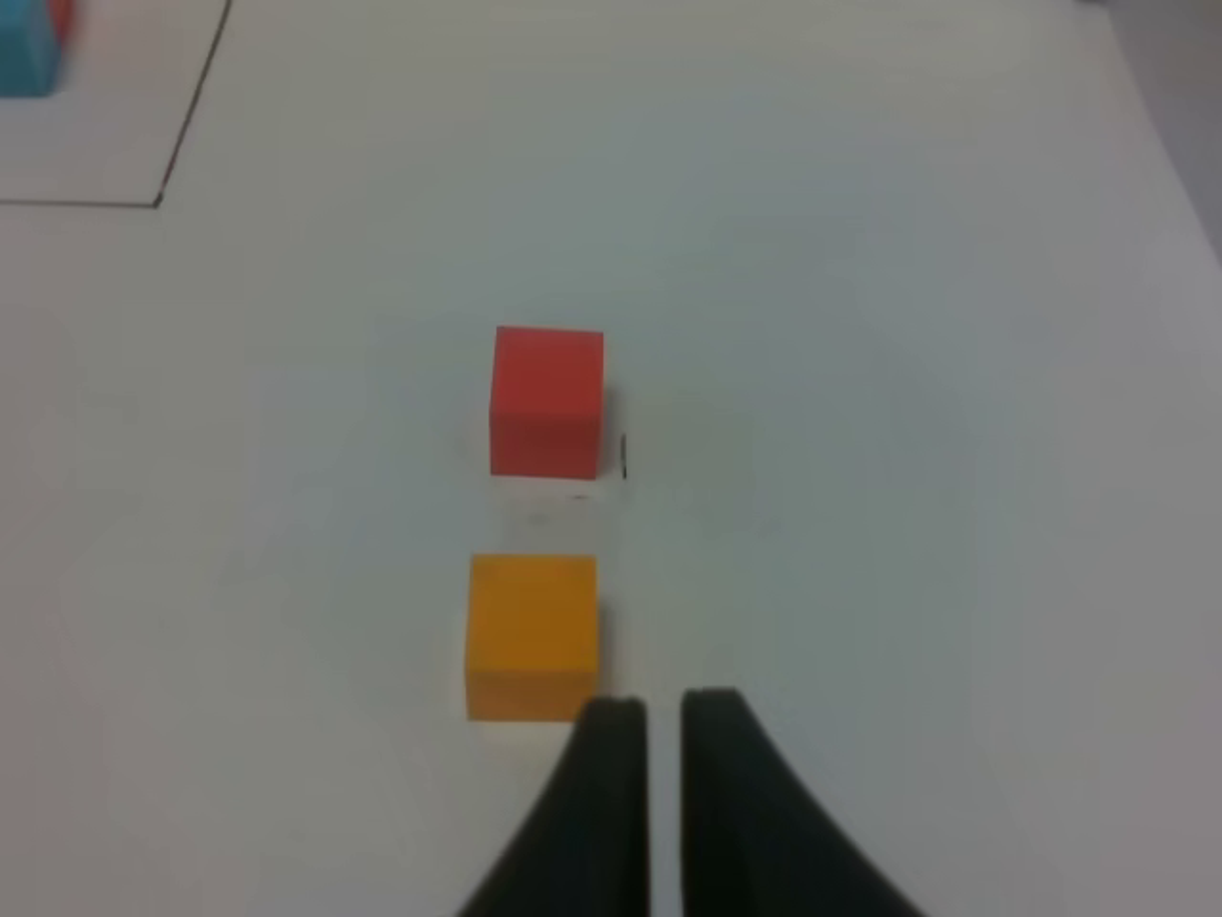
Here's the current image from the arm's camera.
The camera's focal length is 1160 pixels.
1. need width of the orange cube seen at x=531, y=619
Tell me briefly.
3.9 cm wide.
